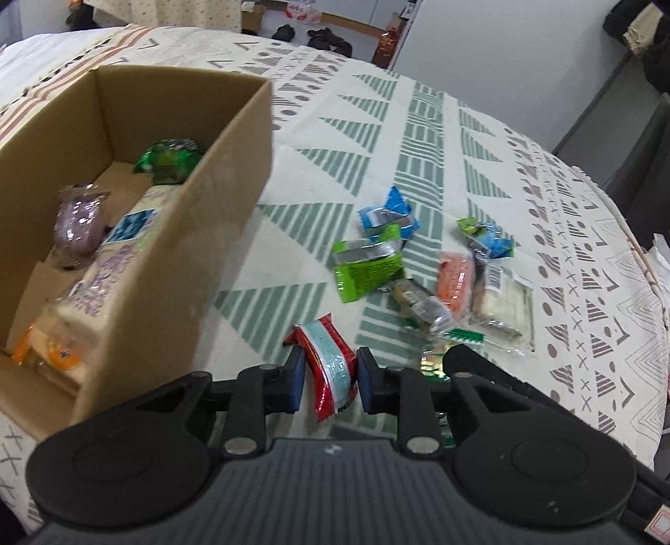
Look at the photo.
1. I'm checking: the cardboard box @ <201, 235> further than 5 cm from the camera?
Yes
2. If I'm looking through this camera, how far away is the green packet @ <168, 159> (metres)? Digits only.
0.168
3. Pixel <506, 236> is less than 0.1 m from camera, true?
No
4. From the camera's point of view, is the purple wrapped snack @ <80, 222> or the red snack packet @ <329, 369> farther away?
purple wrapped snack
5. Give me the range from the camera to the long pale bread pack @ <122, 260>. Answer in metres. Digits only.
0.123
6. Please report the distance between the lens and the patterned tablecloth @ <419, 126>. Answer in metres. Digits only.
0.362
